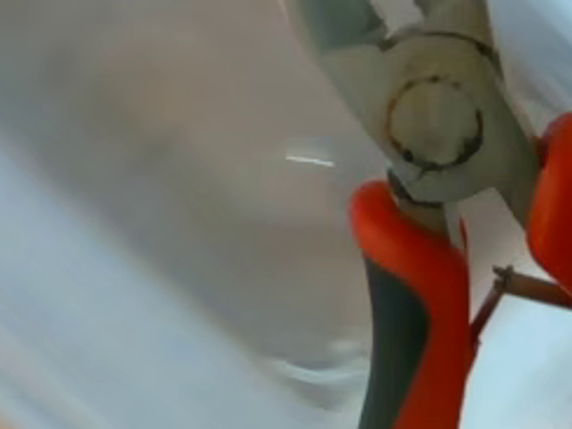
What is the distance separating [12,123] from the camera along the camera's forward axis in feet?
1.002

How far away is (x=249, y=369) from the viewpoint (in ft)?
1.028

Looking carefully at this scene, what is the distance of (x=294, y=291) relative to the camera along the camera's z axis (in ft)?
0.995

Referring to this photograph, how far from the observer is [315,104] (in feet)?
0.939

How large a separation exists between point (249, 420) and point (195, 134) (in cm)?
11.9

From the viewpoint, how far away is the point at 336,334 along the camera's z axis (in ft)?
0.999

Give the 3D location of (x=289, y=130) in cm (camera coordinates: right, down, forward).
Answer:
(0.2, -3.2, 29.0)

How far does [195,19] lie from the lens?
286 mm

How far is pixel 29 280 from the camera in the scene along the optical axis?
0.319 metres

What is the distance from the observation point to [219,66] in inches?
11.37

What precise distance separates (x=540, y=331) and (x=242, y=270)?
0.120 m

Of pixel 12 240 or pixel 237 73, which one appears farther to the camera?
pixel 12 240

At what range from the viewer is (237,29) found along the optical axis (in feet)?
0.934

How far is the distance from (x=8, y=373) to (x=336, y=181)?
158 mm

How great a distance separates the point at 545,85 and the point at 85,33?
0.561 feet

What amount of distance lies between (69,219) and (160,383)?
0.076 metres

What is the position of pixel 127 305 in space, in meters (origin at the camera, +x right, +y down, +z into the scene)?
(-0.062, 0.037, 0.315)

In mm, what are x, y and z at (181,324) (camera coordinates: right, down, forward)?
(-40, 44, 314)

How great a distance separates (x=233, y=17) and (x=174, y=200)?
0.073 meters
